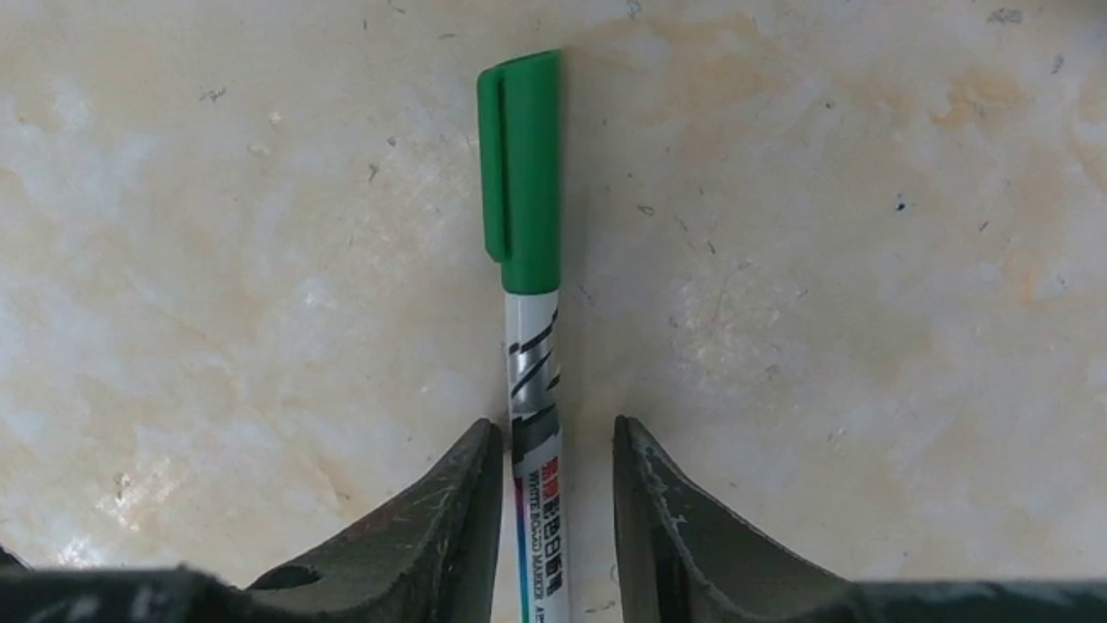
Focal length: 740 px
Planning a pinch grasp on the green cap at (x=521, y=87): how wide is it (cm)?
1.4 cm
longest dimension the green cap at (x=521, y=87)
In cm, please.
4.0 cm
